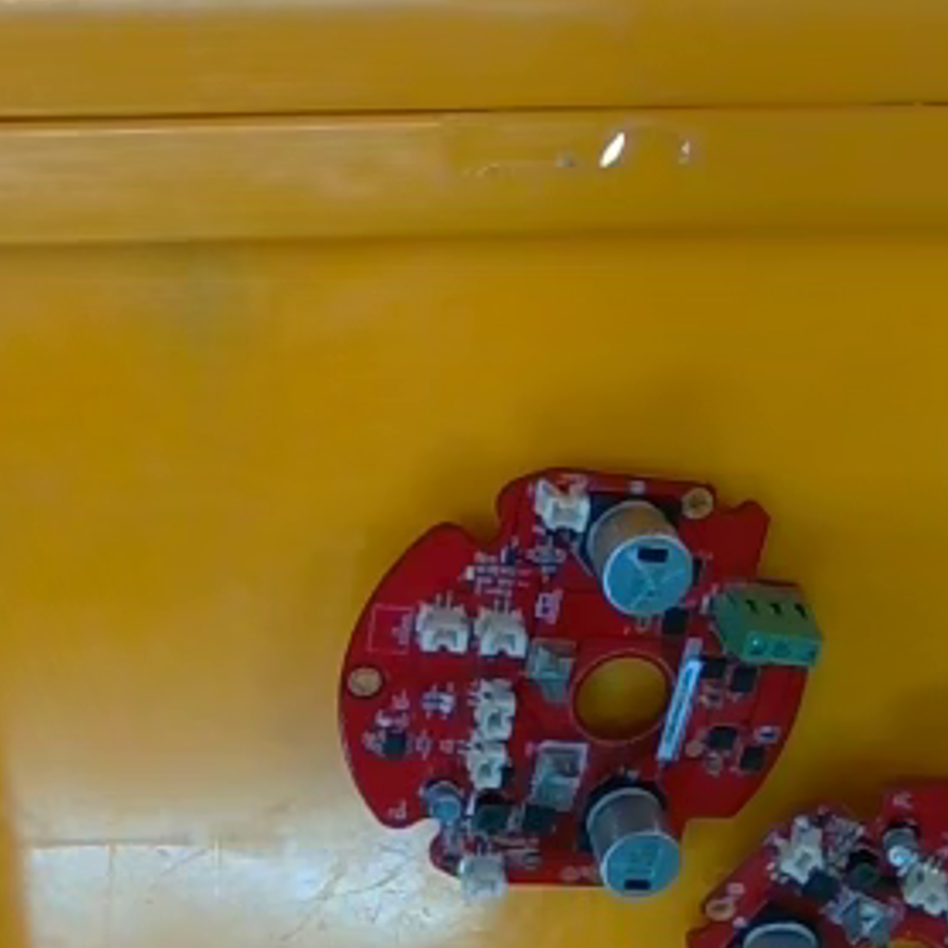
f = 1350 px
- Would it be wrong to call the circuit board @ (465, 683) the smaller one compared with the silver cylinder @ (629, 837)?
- yes
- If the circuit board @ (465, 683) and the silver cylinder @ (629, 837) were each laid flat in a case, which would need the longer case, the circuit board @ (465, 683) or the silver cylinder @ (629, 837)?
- the circuit board
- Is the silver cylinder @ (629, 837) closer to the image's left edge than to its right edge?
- no
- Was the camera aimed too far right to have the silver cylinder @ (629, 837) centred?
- no
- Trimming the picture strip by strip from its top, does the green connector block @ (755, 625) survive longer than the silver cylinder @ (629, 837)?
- no
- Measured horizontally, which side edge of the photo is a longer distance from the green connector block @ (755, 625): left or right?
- left
